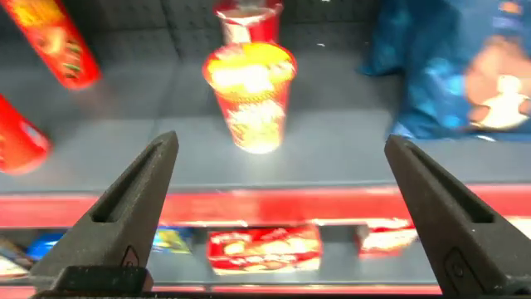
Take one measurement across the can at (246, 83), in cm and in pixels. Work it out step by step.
Real size ≈ 12.4 cm
Edge pixels: (235, 143), (255, 42)
Size in the image = sqrt((255 - 235)^2 + (143 - 42)^2) = 103 px
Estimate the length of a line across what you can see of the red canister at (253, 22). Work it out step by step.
Real size ≈ 8.7 cm
Edge pixels: (221, 22), (279, 22)
Size in the image = 279 - 221 = 58 px
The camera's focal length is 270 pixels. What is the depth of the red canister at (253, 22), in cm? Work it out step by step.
Depth = focal length * real size / size in the image = 270 * 8.7 / 58 = 40.5 cm
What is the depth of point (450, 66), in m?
0.30
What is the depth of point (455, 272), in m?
0.08
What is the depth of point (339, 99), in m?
0.41
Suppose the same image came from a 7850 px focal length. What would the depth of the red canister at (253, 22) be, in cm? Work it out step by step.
Depth = focal length * real size / size in the image = 7850 * 8.7 / 58 = 1177.5 cm
